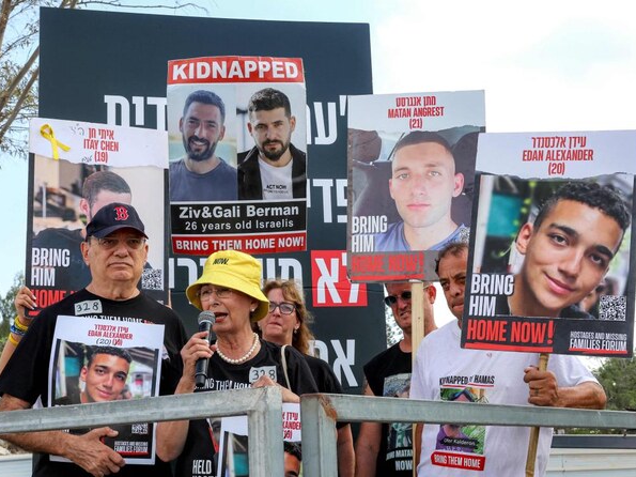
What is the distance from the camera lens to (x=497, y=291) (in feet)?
12.7

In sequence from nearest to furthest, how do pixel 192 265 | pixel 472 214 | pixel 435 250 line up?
pixel 472 214 < pixel 435 250 < pixel 192 265

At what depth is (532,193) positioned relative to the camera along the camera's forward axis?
13.1 feet

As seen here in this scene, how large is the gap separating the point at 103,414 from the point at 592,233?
2.29 meters

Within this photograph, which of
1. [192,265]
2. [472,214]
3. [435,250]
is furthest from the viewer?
[192,265]

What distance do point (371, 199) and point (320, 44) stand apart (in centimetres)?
245

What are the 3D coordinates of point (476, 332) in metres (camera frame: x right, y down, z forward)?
(0.58, 0.34, 3.81)

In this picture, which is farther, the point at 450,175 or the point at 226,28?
the point at 226,28

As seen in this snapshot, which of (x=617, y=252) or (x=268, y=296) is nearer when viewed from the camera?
(x=617, y=252)

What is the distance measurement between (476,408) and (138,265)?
2.00m

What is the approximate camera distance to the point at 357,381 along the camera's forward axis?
6.96 metres

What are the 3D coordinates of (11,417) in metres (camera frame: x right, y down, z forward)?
(-0.73, 0.43, 2.47)

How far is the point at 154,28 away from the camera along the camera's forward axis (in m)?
7.16

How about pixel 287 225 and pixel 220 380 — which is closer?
pixel 220 380

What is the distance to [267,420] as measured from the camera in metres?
2.02

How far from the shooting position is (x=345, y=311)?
7.04 metres

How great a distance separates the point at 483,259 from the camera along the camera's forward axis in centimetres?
392

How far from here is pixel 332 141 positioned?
730 cm

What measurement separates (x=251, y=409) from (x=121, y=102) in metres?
5.18

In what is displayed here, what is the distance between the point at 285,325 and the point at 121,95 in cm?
250

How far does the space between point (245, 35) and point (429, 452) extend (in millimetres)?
4076

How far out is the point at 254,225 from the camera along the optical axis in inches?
214

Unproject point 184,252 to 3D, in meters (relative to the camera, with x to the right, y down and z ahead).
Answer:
(-0.70, 0.08, 5.44)
